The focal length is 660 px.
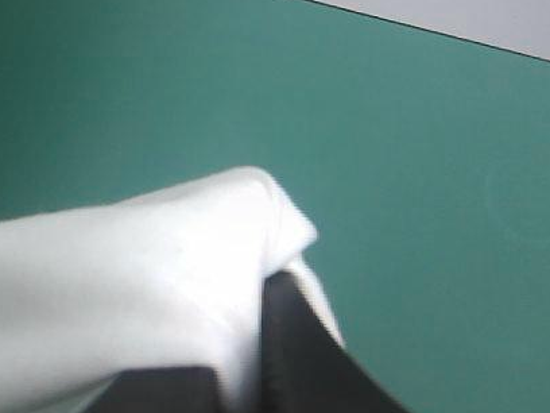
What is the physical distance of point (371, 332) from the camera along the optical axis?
1.286ft

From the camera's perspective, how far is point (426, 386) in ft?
1.267

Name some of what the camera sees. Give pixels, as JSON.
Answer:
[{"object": "T-shirt", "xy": [69, 288]}]

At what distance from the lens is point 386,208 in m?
0.428

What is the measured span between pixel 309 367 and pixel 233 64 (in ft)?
1.250

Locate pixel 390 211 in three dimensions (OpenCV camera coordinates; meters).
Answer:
(0.072, 0.002, 0.428)

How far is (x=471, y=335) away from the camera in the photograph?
1.329ft

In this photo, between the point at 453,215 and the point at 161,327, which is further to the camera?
the point at 453,215

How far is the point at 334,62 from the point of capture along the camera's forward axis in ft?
1.536

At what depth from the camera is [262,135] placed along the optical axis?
1.407 feet

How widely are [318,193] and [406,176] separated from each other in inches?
2.46

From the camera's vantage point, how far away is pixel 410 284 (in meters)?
0.410

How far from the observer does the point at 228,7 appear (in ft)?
1.532

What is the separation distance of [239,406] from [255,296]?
0.016m

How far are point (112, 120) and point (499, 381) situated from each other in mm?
271

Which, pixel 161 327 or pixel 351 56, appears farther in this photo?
pixel 351 56

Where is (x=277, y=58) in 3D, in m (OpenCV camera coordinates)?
(0.002, -0.103, 0.457)
